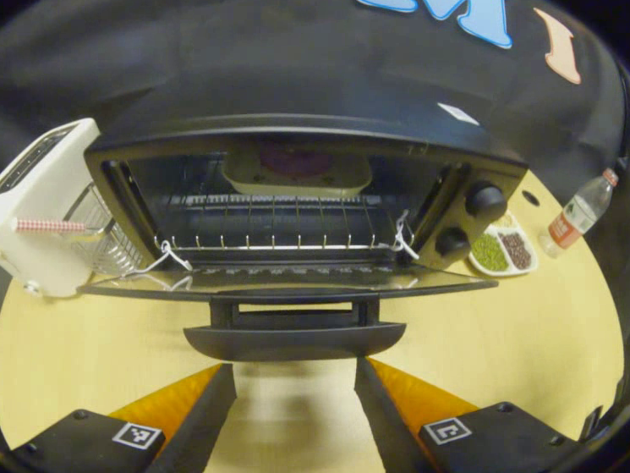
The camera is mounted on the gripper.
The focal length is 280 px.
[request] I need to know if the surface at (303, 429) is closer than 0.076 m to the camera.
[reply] No
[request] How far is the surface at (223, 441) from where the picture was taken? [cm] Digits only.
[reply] 16.1
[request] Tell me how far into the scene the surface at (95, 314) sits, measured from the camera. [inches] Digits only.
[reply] 8.8
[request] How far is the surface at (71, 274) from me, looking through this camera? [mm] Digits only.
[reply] 245
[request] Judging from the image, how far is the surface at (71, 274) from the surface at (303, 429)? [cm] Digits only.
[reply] 34.8
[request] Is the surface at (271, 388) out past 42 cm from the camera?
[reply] No
